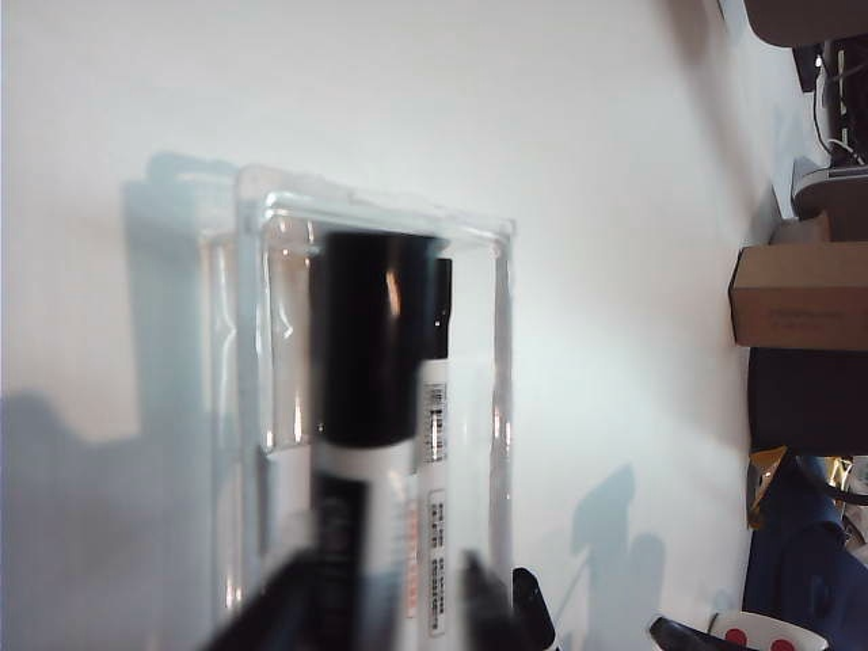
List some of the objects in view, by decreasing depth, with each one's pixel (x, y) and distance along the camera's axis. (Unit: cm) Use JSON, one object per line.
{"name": "brown cardboard box", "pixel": [815, 229], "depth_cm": 65.6}
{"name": "brown cardboard box", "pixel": [790, 296], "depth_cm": 50.4}
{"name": "clear plastic tray", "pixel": [266, 431], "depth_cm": 15.0}

